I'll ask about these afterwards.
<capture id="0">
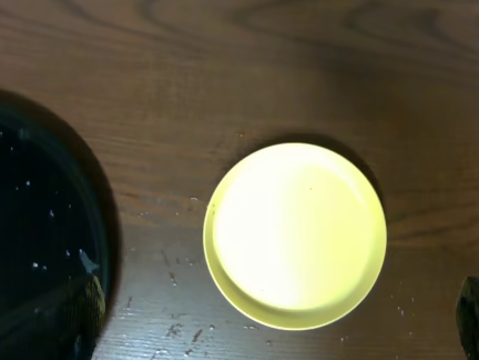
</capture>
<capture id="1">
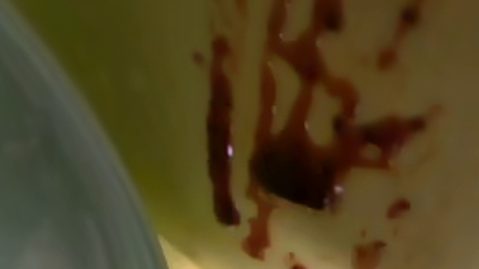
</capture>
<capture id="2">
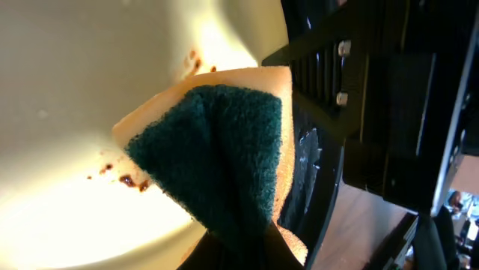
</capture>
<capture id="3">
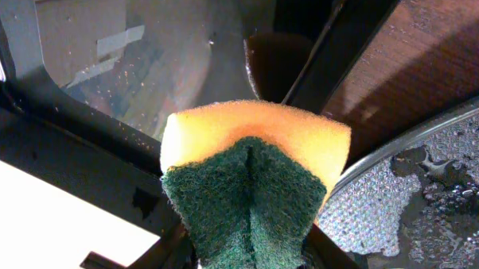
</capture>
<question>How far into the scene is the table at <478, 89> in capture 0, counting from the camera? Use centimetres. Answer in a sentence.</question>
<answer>The depth is 39.9 cm.</answer>
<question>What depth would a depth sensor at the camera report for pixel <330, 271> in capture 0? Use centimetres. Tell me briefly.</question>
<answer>About 37.3 cm.</answer>
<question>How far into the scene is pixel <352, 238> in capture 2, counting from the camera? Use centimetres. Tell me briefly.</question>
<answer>36.4 cm from the camera.</answer>
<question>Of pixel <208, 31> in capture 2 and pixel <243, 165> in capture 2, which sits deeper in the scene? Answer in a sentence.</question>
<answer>Pixel <208, 31> in capture 2 lies farther out.</answer>
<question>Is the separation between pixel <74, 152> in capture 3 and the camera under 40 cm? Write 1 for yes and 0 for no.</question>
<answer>1</answer>
